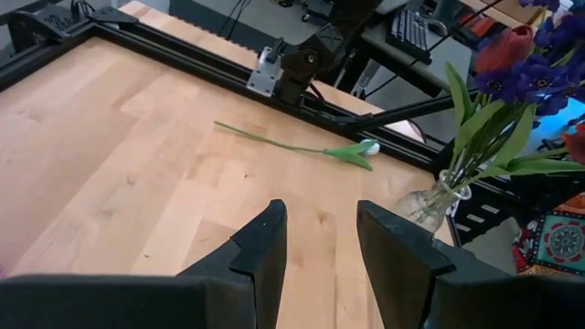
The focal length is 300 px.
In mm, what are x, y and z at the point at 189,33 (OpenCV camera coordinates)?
(-229, -292, 641)

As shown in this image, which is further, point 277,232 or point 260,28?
point 260,28

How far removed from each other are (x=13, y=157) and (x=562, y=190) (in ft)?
3.040

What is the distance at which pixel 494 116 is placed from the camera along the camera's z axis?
0.981ft

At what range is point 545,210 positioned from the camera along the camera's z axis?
0.663m

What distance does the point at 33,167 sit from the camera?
0.335 meters

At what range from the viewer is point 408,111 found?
0.559 metres

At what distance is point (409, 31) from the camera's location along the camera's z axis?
0.970 metres

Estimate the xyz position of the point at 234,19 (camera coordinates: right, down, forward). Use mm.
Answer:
(-542, -1326, 2638)

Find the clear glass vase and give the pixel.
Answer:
[427,203]

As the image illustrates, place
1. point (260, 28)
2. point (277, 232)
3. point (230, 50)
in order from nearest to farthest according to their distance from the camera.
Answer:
point (277, 232) → point (230, 50) → point (260, 28)

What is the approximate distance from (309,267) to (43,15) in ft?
1.872

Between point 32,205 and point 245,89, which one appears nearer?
point 32,205

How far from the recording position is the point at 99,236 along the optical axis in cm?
31.5

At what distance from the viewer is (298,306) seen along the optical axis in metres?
0.346

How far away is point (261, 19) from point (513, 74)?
9.785 ft

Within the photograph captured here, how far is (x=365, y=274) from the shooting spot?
0.411m

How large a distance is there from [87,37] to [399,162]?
631 millimetres
